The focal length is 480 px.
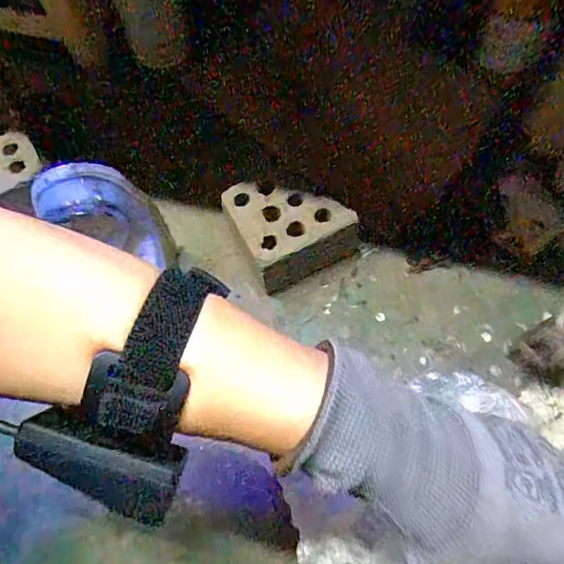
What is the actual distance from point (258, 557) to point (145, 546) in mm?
112

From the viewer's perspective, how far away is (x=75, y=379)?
0.17 meters

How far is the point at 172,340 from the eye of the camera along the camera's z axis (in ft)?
0.58

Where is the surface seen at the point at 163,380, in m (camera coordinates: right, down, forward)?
(-0.044, 0.036, 0.177)

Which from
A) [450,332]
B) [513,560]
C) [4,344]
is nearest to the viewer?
[4,344]

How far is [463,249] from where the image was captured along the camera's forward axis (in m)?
0.56

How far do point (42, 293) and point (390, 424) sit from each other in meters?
0.14

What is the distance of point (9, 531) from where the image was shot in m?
0.47

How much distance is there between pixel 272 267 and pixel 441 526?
336mm

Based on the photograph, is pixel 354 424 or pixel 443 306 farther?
pixel 443 306

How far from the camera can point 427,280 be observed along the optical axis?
56.4 cm

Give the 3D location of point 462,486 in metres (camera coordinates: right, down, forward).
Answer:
(0.071, 0.080, 0.189)

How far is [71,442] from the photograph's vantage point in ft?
0.65

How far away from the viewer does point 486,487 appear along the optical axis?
190 millimetres

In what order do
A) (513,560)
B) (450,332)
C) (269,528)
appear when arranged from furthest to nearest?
1. (450,332)
2. (269,528)
3. (513,560)

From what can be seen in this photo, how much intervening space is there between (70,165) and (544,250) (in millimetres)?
490

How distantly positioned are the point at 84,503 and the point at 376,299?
38.1cm

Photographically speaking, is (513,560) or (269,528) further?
(269,528)

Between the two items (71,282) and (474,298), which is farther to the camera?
(474,298)

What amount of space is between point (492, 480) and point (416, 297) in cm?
37.8

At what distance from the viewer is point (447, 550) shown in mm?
193

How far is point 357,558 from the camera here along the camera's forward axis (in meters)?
0.30

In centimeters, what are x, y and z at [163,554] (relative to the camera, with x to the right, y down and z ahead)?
(-11.5, 26.4, 46.7)
